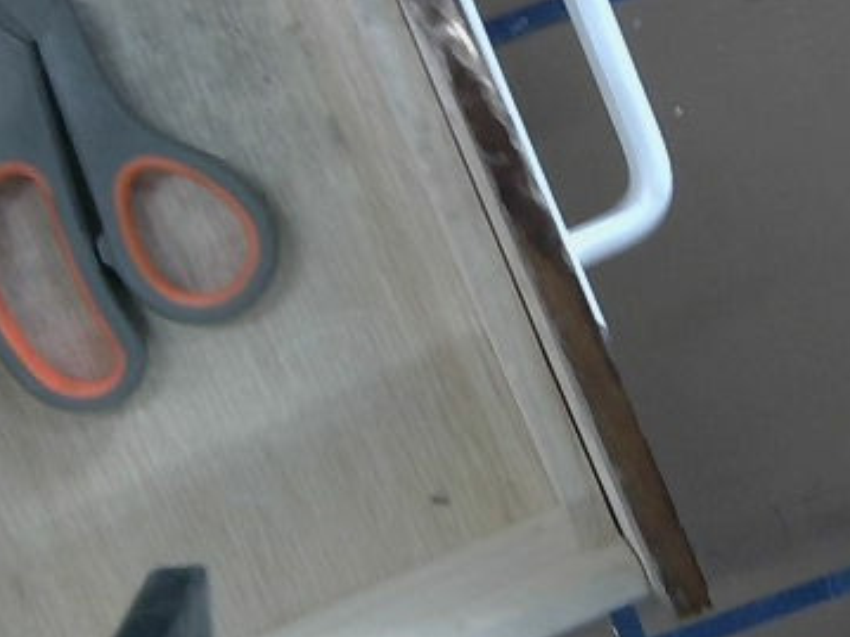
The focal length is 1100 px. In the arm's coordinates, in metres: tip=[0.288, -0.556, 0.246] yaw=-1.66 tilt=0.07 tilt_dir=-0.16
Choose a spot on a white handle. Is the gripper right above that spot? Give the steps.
White handle: at (638, 211)
Spot straight below the gripper: (505, 392)
Offset right in the image ≈ 0.031 m
Offset up in the image ≈ 0.048 m
Image right, in the arm's axes = (cos(yaw), sin(yaw)) = (cos(-1.66), sin(-1.66)) = (-0.089, -0.996)
Image up, in the arm's axes = (-sin(yaw), cos(yaw)) = (0.996, -0.089)
Move = offset right * image right + offset up * image up = 0.031 * (-0.089, -0.996) + 0.048 * (0.996, -0.089) = (0.045, -0.035) m
New position = tip + move = (0.288, -0.556) + (0.045, -0.035) = (0.333, -0.591) m
Distance to move = sqrt(0.045^2 + (-0.035)^2) = 0.057 m
Lined up (within 0.02 m)? 0.057 >= 0.02, so no
